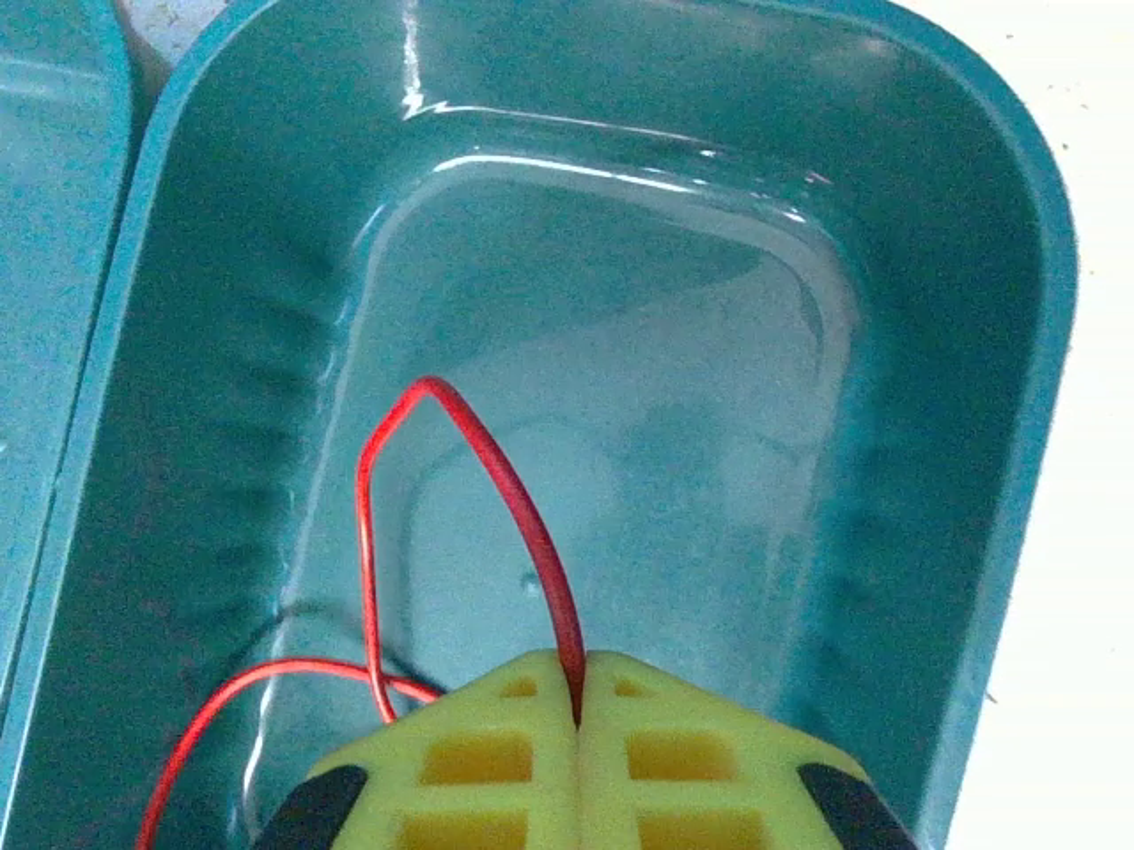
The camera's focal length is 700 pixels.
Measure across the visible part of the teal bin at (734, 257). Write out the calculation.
Physical span ≈ 16.8 cm
Opposite edges: (73, 424), (1048, 424)
Apparent span = 1048 - 73 = 975 px
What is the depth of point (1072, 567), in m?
0.16
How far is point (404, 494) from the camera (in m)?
0.18
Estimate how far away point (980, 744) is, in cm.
16.6
